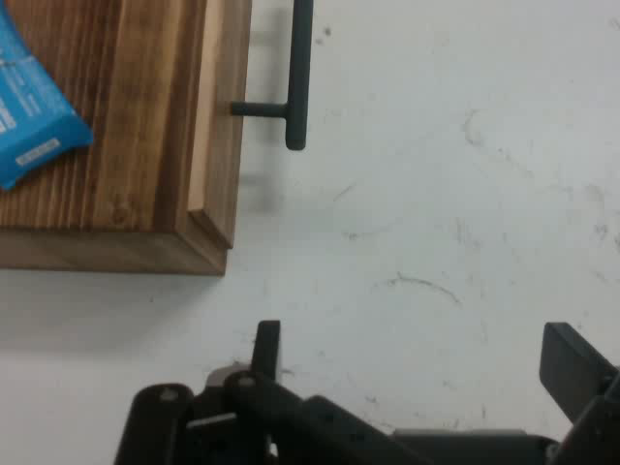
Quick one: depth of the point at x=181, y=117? Approximately 0.352 m.
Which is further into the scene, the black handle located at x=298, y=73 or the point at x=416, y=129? The point at x=416, y=129 is deeper.
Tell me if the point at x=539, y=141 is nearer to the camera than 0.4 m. no
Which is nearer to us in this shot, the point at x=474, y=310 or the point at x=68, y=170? Looks like the point at x=68, y=170.
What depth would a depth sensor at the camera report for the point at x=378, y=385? About 0.442 m.
